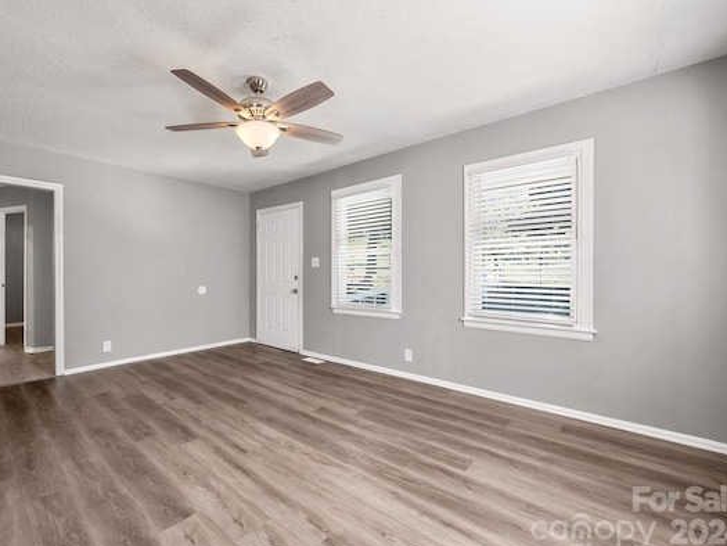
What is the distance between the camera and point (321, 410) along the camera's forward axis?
9.37ft

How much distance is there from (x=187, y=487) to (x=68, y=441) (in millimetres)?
1159

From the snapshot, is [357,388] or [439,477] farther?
[357,388]

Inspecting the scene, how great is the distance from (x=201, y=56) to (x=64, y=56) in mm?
871

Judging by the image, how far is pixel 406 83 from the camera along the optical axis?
249 centimetres

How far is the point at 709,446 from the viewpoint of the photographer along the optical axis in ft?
7.94

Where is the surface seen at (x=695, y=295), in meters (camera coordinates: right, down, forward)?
(2.18, 0.15, 2.46)

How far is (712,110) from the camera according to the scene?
2.41 m

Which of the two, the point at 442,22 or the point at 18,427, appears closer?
the point at 442,22

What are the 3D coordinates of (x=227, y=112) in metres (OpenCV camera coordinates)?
(-1.19, -1.38, 2.78)

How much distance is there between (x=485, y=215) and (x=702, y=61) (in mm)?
1610

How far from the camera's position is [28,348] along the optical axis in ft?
14.6

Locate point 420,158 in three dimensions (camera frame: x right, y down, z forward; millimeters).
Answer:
(572, -1222, 3654)

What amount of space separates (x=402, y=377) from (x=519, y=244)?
1830 mm

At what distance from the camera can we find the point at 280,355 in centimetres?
464

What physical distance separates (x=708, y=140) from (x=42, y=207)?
24.3ft

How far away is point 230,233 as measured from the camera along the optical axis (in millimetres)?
5290

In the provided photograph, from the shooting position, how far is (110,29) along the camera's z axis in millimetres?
1746

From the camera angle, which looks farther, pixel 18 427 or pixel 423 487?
pixel 18 427

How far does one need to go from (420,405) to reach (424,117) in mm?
2557

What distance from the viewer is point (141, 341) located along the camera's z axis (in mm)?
4221
